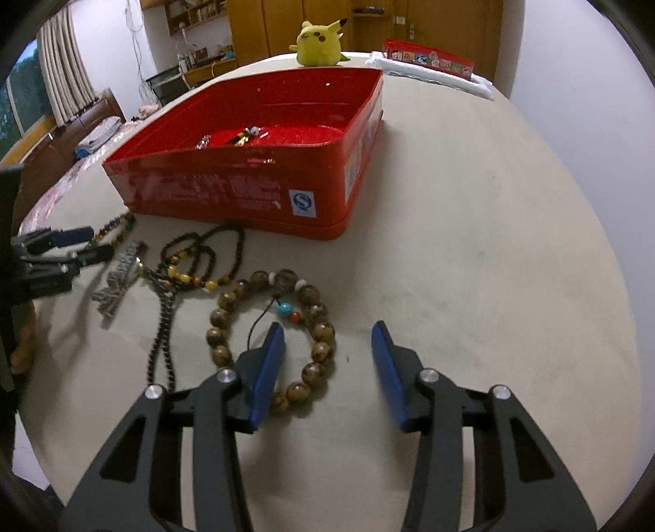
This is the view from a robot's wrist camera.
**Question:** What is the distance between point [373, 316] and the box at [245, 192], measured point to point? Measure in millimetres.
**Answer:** 107

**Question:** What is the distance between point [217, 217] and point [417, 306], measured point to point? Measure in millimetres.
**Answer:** 151

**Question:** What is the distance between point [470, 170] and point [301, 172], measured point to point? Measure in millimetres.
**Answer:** 188

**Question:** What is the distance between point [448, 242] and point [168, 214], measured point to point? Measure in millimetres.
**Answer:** 230

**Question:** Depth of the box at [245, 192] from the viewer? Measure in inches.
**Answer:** 5.8

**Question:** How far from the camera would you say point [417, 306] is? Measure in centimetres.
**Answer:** 13.4

